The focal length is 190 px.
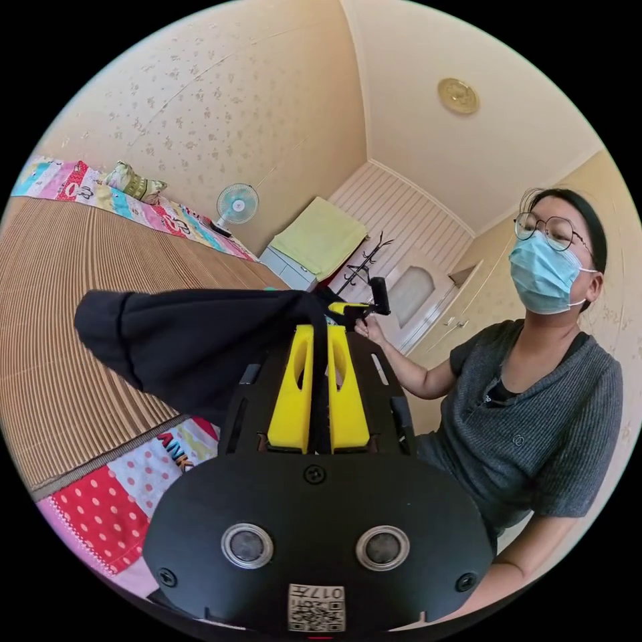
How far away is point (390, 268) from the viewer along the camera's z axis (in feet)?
9.240

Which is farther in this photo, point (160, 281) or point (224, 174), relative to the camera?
point (224, 174)

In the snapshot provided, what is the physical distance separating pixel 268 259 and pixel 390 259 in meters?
1.901

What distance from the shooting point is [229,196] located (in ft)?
4.458

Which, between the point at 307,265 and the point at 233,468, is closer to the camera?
the point at 233,468

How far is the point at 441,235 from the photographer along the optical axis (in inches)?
102.49

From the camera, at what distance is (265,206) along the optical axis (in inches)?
81.66

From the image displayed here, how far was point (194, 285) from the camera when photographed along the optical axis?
62.6 centimetres

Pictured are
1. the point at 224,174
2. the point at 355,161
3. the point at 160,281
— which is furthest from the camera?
the point at 355,161

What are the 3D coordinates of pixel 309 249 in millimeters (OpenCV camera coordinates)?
(-196, -1112, 2579)

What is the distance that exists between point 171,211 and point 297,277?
5.907ft

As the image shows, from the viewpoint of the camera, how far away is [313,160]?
6.346ft

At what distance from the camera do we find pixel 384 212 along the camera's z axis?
2.735m

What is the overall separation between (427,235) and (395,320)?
156.1 centimetres

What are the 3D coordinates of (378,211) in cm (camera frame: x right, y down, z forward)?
(92.5, -193.7, 275.1)

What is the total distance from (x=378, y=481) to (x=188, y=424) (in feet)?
1.184

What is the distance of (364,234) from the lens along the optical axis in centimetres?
257.0

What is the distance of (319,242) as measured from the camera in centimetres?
259.0

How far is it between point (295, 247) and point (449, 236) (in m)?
2.573

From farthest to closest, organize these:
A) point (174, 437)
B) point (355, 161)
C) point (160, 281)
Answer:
point (355, 161) > point (160, 281) > point (174, 437)

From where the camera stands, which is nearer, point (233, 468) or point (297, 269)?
point (233, 468)

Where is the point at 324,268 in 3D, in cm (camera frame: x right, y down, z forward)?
(2.4, -82.9, 259.1)

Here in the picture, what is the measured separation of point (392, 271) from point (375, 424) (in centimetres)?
310.4
